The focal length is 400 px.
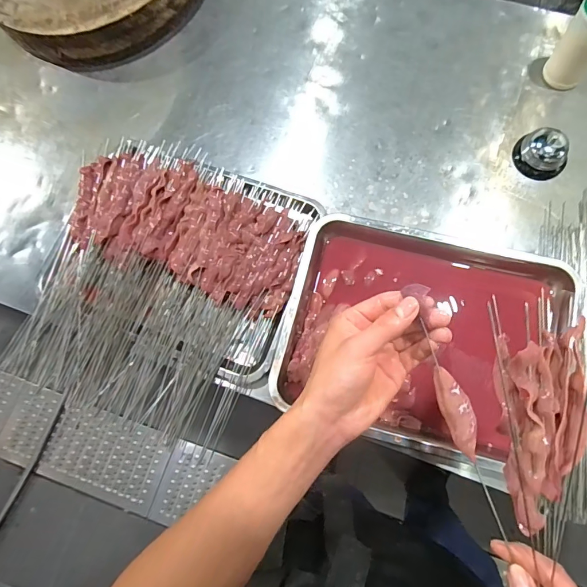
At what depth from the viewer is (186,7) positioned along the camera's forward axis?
0.718 m

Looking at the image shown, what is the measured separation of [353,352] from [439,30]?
2.169ft

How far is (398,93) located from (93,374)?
0.642m

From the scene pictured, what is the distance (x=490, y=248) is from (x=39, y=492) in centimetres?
158.6

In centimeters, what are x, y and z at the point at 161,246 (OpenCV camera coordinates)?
(-18.1, -7.2, 58.3)

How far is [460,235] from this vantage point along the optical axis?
58.3cm

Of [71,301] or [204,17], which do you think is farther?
[204,17]

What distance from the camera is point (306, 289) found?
583mm

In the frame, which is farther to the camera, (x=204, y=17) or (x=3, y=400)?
(x=3, y=400)

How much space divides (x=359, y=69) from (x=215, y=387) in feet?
1.886

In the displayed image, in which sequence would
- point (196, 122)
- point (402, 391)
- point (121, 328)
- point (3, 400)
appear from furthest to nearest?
point (3, 400) → point (196, 122) → point (121, 328) → point (402, 391)

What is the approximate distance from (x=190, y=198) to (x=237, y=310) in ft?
0.575

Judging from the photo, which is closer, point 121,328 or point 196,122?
point 121,328

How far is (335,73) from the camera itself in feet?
2.181

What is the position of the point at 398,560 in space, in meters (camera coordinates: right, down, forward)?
(0.110, 0.267, 0.410)

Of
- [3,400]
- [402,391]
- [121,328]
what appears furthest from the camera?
[3,400]

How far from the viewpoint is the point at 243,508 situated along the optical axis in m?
0.310

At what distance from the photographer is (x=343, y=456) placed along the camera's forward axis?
53.39 inches

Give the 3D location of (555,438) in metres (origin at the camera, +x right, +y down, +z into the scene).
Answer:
(0.209, 0.113, 0.299)

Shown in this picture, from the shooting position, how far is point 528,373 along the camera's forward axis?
303 millimetres

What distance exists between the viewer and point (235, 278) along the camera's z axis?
569mm

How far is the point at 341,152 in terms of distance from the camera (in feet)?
2.085

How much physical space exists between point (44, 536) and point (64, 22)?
155.2 cm
